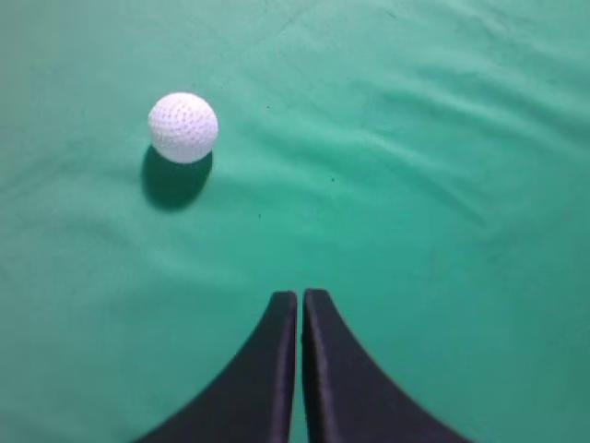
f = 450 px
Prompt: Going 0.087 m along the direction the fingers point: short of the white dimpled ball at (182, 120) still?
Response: yes

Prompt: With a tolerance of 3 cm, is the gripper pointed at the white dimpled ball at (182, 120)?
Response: no

